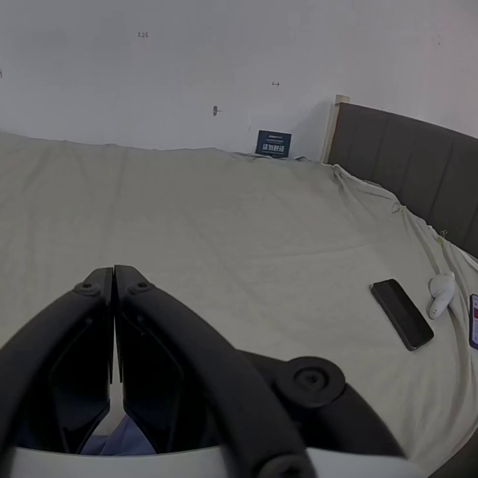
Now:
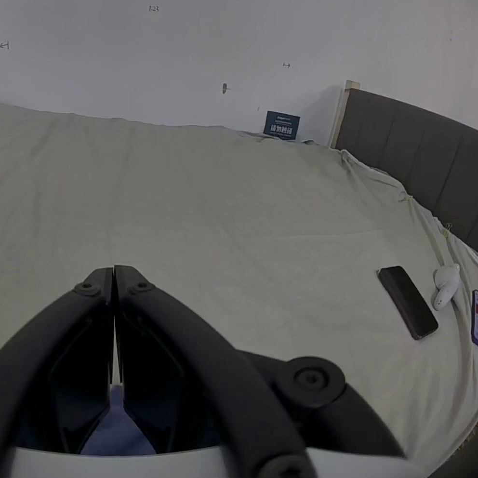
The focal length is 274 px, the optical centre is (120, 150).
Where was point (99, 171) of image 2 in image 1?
[92, 200]
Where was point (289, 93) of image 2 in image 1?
[280, 111]
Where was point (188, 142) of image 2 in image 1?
[180, 166]
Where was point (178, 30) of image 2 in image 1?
[167, 55]
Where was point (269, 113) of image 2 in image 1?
[261, 133]
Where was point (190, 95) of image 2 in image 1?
[181, 118]
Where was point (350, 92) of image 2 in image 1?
[340, 106]
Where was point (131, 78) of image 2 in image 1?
[123, 104]
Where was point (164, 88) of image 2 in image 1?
[155, 113]
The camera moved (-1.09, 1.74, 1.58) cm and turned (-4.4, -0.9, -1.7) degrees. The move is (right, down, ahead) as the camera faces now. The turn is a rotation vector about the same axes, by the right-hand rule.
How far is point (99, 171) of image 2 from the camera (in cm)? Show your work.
Same point in image 1: (92, 200)
Lens distortion: small
Corrected for the turn = (92, 200) rotated by (4.4, 0.9, 1.7) degrees = (95, 178)
Shift in y = 178 - 171 = 7 px, too small to triangulate
Depth by eye ≈ 59.7 cm
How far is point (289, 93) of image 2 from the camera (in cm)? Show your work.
Same point in image 1: (280, 111)
Lens distortion: too large to triangulate
Depth by eye ≈ 107.5 cm
